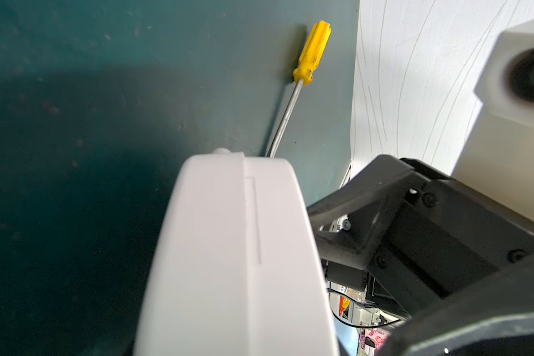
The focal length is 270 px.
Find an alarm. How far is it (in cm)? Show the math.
Pixel: (239, 279)
Edge pixels: (148, 278), (323, 278)
Apparent size = 323 − 148 = 175 px
True size ≈ 4.0 cm
Depth = focal length × true size / apparent size = 270 × 4.0 / 175 = 6.2 cm
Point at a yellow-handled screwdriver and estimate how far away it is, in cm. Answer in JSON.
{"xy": [312, 51], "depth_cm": 22.6}
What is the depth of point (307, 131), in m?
0.285
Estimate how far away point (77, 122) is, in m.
0.077
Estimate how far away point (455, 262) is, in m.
0.139
